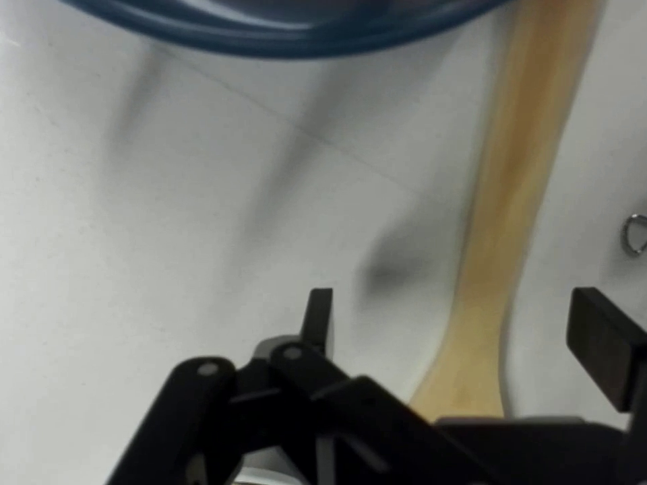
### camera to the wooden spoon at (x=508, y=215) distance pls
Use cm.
Somewhere near 17.6 centimeters.

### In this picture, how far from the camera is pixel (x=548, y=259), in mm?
Its depth is about 182 millimeters.

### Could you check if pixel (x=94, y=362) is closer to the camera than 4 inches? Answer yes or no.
no

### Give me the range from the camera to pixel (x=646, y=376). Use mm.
It's 94 millimeters away.

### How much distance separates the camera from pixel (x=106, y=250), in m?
Roughly 0.181 meters.

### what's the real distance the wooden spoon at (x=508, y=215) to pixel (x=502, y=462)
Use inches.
4.4 inches

